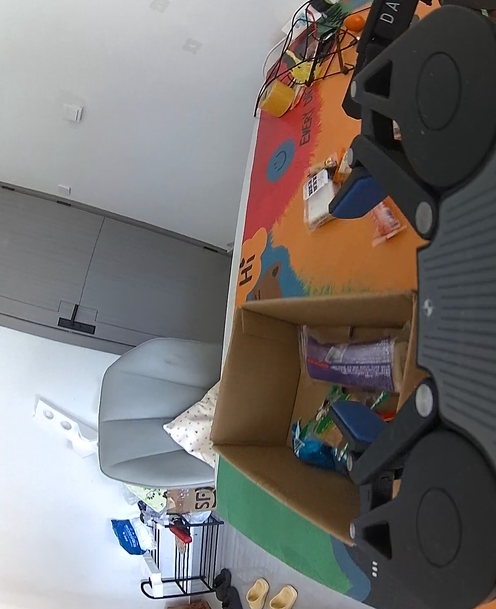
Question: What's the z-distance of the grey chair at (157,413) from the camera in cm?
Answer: 84.6 centimeters

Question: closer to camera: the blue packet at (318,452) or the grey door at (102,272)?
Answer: the blue packet

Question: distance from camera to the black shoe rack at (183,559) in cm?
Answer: 151.8 centimeters

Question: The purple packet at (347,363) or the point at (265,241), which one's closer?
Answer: the purple packet at (347,363)

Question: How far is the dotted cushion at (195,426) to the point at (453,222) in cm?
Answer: 82.4 centimeters

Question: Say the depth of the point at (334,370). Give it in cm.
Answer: 25.8 centimeters

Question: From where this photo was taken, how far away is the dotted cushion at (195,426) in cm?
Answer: 77.7 centimeters

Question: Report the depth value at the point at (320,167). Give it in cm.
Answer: 39.4 centimeters

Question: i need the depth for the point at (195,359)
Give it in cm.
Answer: 93.2 centimeters

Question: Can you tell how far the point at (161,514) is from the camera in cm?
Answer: 131.7 centimeters

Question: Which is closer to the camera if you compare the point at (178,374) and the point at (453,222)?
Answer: the point at (453,222)

